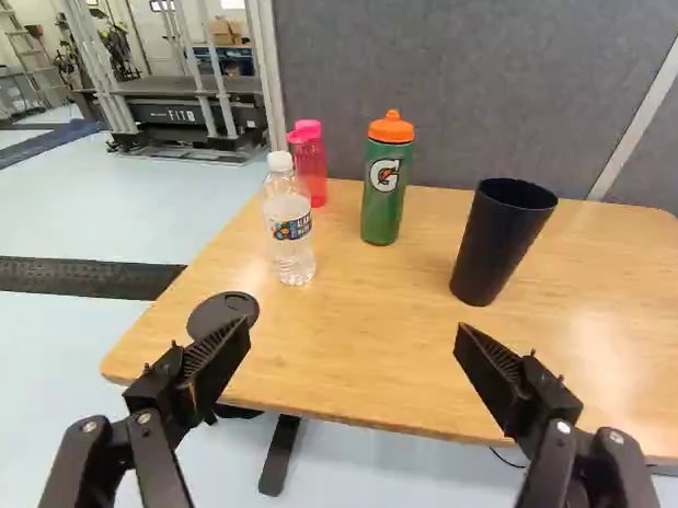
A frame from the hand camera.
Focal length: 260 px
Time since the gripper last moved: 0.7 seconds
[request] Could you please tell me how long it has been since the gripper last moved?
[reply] 0.7 seconds
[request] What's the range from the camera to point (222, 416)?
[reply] The distance between the lens and point (222, 416) is 0.903 m.
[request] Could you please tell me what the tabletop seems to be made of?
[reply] Light-coloured wood
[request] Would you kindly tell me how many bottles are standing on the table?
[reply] There are three bottles on the table.
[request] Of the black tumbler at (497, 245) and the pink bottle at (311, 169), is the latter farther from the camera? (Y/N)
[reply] Y
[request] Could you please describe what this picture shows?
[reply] Two black gripper fingers reach toward a table holding a clear water bottle, a pink bottle, a green bottle with an orange lid, a black tumbler and a round black object, with a grey partition behind.
